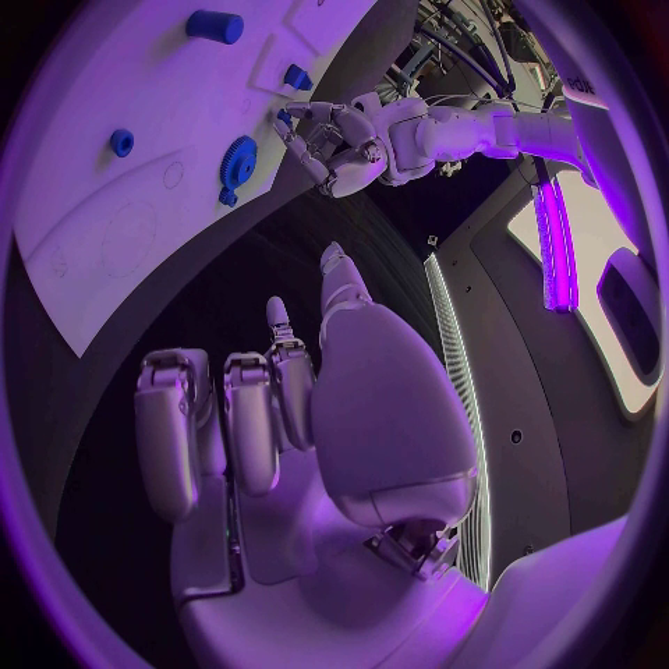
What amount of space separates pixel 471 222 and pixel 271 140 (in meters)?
3.138

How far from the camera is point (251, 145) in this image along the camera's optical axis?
179 mm

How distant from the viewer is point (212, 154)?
143mm

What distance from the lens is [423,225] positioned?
2.562 metres

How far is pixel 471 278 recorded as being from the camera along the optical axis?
197.5cm

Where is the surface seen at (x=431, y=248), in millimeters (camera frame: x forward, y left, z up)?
(2810, -1752, 1165)

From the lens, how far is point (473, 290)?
1915mm

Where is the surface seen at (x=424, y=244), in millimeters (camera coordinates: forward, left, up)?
(2800, -1612, 1208)

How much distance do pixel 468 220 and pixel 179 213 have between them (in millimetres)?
3337

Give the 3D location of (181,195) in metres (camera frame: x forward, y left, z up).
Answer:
(0.139, 0.155, 0.116)

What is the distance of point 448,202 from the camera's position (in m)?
2.190

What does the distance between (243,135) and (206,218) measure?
0.327 feet

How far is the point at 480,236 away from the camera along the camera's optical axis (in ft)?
6.391

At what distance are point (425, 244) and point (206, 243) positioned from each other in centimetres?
331.7

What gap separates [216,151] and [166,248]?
0.345ft

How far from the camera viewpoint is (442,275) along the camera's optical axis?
252.7cm

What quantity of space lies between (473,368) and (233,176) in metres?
2.265

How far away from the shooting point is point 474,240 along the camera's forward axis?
202.9 centimetres
